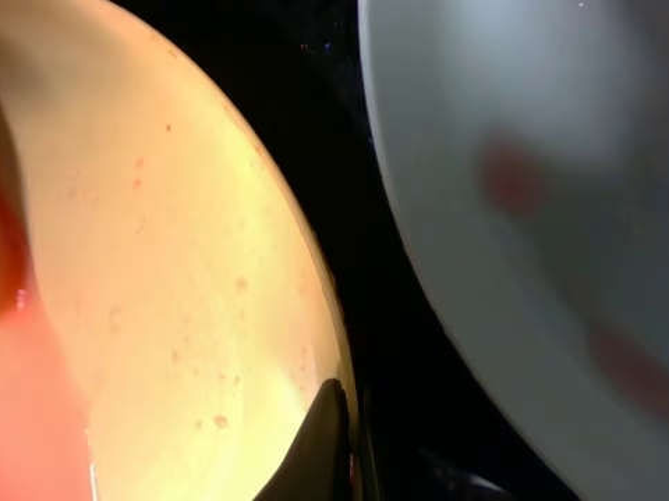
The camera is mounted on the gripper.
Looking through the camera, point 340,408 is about 7.9 centimetres away.
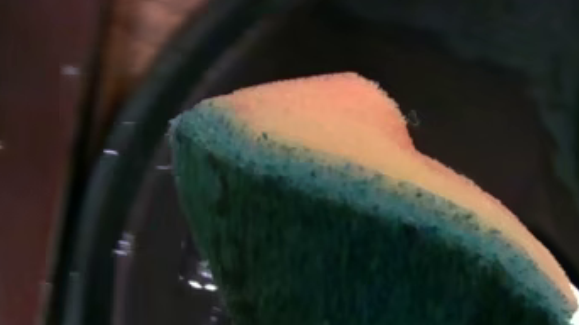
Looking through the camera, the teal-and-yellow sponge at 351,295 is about 6.3 centimetres away.
